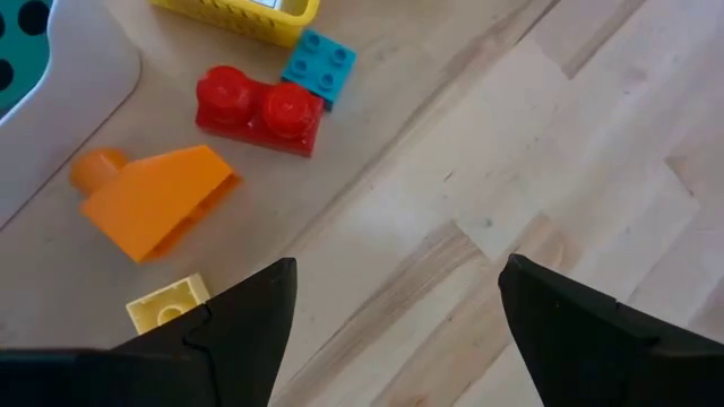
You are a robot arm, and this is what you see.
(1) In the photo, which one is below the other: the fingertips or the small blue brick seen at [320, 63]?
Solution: The fingertips.
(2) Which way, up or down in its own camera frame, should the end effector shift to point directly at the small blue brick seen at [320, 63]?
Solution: Up.
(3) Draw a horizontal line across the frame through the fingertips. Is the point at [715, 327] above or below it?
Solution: Below.
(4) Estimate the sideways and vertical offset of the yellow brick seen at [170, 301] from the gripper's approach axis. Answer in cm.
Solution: 10.7 cm left and 5.1 cm down.
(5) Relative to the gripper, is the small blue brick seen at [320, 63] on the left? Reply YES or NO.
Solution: YES.
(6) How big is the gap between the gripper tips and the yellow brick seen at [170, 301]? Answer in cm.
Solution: 13.2 cm.
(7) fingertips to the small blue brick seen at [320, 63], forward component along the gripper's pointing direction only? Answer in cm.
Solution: 11.8 cm.
